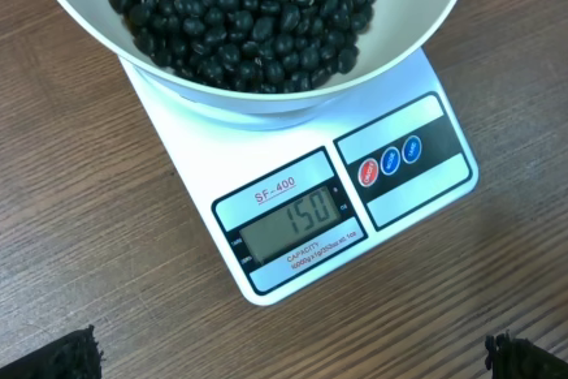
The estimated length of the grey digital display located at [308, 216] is 5.1 centimeters.
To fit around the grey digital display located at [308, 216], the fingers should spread 1.9 centimeters.
